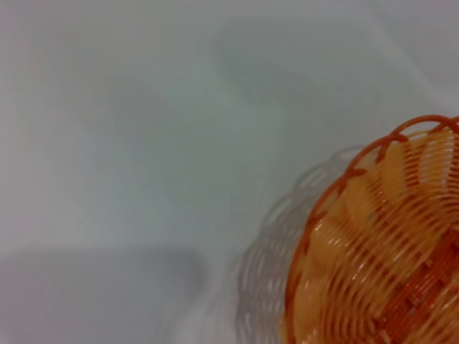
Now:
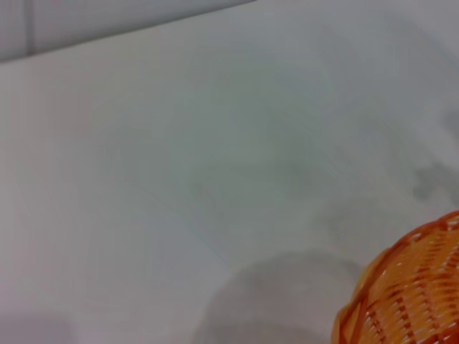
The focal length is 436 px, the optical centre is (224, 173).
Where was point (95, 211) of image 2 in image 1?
[89, 64]
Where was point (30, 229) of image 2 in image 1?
[28, 102]
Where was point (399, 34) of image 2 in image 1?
out of view
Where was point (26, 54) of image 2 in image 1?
out of view
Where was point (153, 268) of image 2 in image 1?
[174, 106]
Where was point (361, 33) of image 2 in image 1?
out of view
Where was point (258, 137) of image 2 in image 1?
out of view
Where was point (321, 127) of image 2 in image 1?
out of view
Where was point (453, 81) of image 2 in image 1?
out of view
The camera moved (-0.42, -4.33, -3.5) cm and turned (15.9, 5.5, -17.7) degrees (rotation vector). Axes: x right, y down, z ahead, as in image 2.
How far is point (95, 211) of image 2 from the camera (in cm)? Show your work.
Same point in image 1: (89, 64)
Lens distortion: small
Corrected for the turn = (89, 64) rotated by (-15.9, -5.5, 17.7) degrees = (70, 142)
Disparity in y = 142 - 211 = -69 px
Pixels from centre = 142 - 173 = -31 px
Depth = (focal length * move down - pixels from centre * move ahead) / disparity = (436 * (-4.33) - (-31) * (-3.5)) / (-69) = (-1887.88 - 108.5) / (-69) = -1996.38 / (-69) = 28.9 cm
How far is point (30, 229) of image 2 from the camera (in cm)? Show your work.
Same point in image 1: (28, 102)
Lens distortion: small
Corrected for the turn = (28, 102) rotated by (-15.9, -5.5, 17.7) degrees = (-5, 157)
Disparity in y = 157 - 229 = -72 px
Pixels from centre = 157 - 173 = -16 px
Depth = (focal length * move down - pixels from centre * move ahead) / disparity = (436 * (-4.33) - (-16) * (-3.5)) / (-72) = (-1887.88 - 56) / (-72) = -1943.88 / (-72) = 27.0 cm
